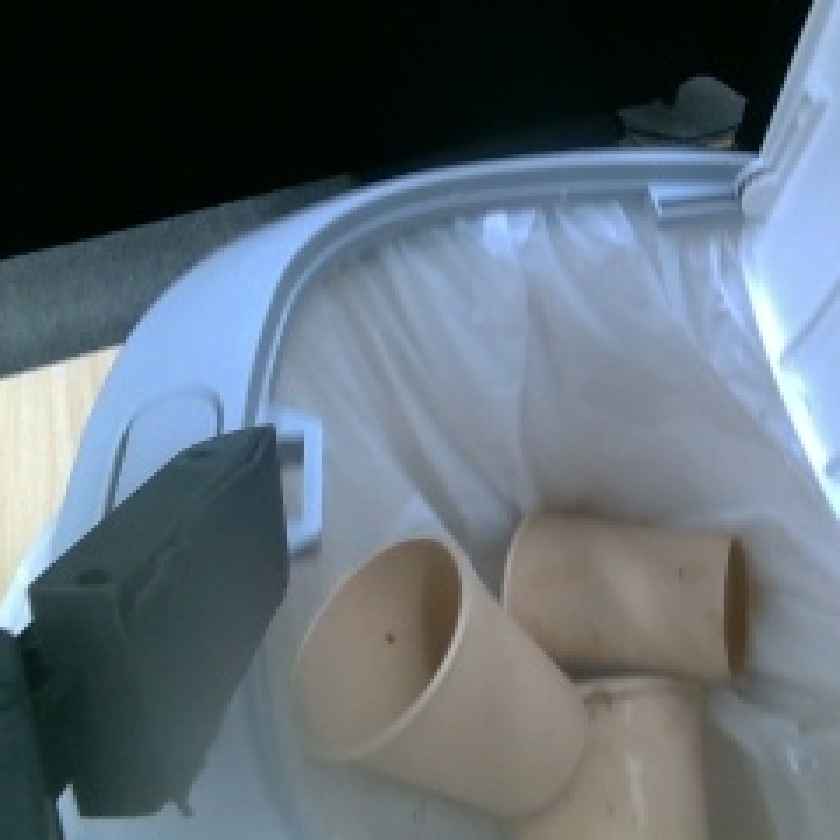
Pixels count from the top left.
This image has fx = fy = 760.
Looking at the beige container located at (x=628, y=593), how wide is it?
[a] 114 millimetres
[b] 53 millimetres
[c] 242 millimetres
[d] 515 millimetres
b
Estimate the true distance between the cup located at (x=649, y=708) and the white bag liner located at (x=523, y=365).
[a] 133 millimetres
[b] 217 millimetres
a
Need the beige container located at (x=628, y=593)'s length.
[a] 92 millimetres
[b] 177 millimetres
a
